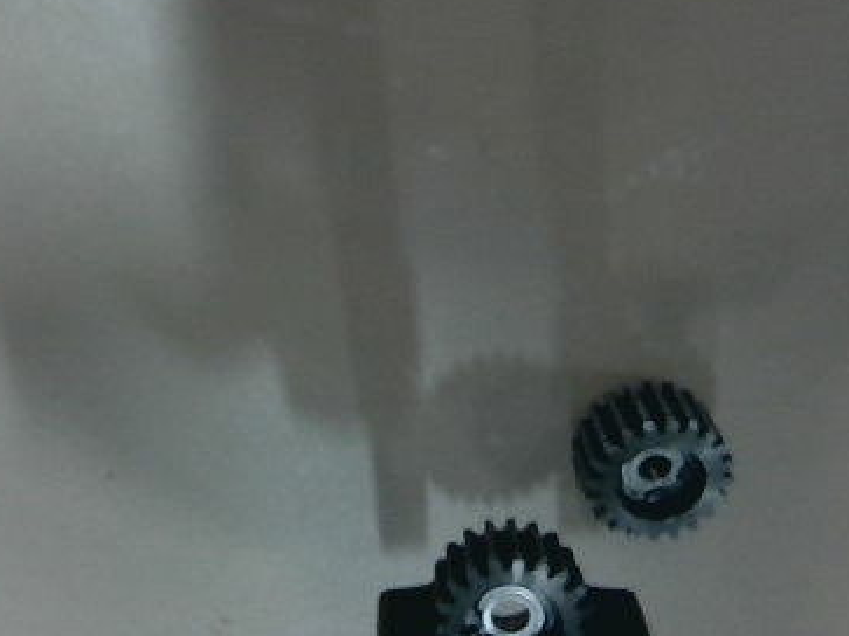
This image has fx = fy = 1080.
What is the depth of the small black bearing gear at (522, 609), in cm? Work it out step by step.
Physical size ≈ 2.0 cm
Edges: (438, 609), (585, 609)
Size in pixels = 585 - 438 = 147 px
Distance from the camera = focal length * physical size / size in pixels = 1080 * 2.0 / 147 = 14.7 cm
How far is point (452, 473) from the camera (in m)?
0.17
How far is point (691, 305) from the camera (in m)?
0.16
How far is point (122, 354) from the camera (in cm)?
15.1
